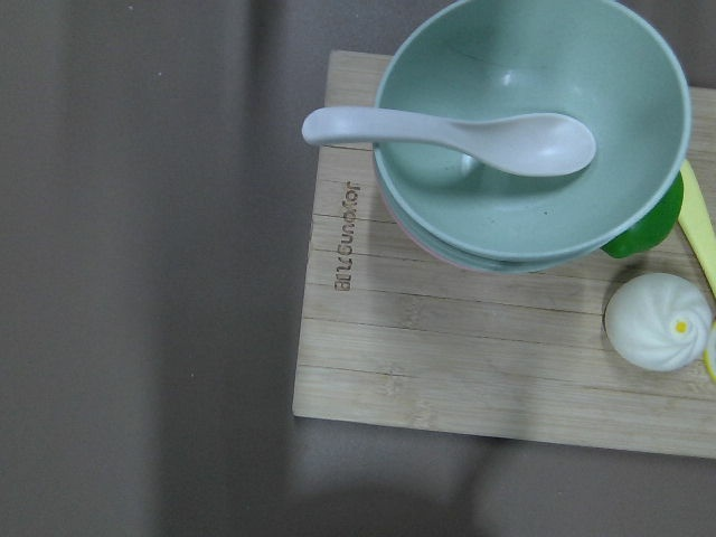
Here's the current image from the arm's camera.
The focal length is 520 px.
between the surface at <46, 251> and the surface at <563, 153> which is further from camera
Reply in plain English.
That's the surface at <46, 251>.
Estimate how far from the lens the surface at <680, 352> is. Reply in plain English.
The surface at <680, 352> sits about 30.3 centimetres away.
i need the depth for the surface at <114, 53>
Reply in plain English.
Around 34.6 centimetres.
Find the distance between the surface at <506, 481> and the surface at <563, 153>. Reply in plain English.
21.4 centimetres or so.
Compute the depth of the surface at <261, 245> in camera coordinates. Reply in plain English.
Estimated at 34.4 centimetres.
